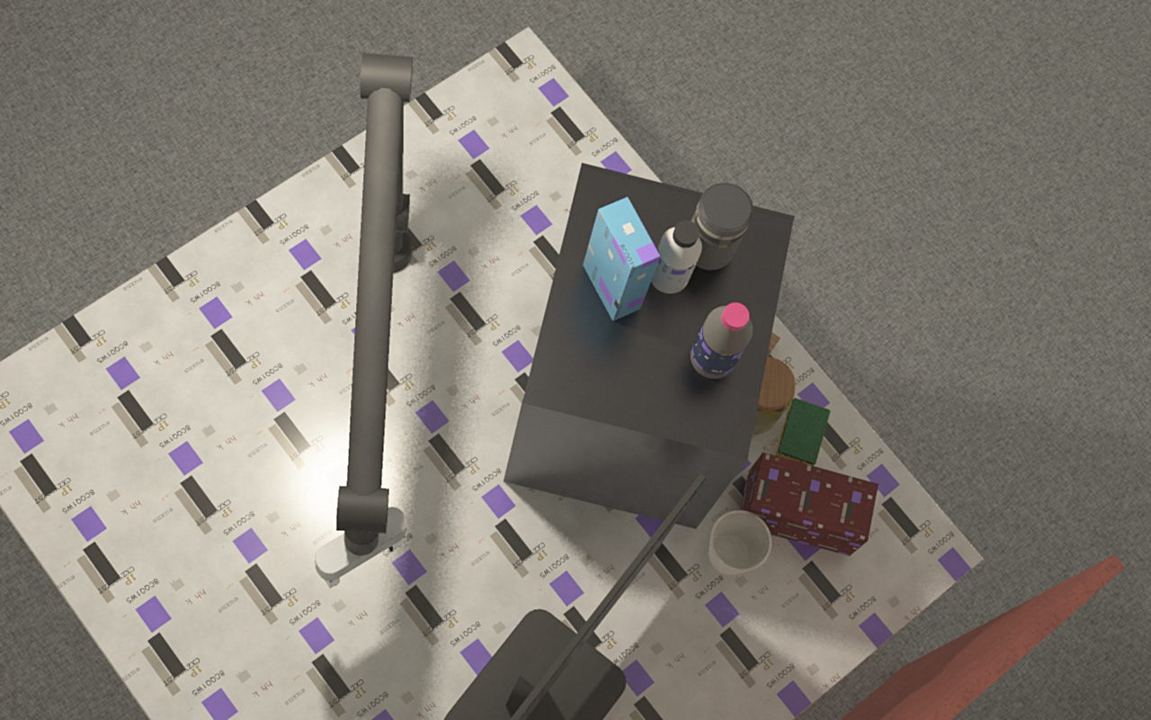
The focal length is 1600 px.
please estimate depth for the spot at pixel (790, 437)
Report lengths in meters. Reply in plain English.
Depth: 2.31 m.
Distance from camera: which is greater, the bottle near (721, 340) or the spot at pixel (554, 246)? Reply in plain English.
The spot at pixel (554, 246), I'd say.
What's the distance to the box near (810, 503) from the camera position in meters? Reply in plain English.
Estimated at 2.21 m.
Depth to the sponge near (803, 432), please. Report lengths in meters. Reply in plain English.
2.31 m from the camera.
